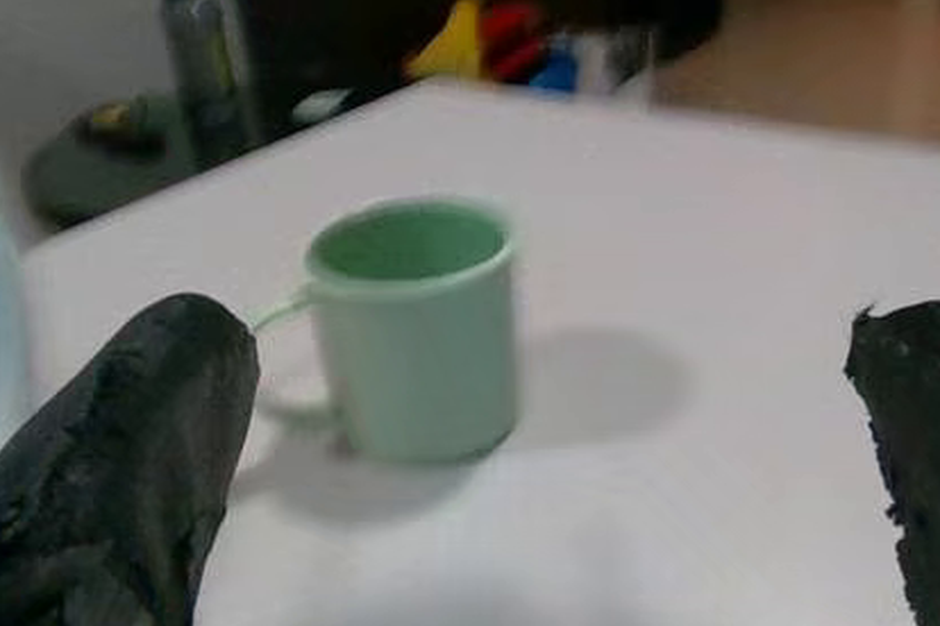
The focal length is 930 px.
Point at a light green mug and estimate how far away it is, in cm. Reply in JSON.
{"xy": [416, 325], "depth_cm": 32.7}
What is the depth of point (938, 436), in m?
0.08
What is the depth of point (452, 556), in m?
0.31
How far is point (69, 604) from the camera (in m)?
0.06
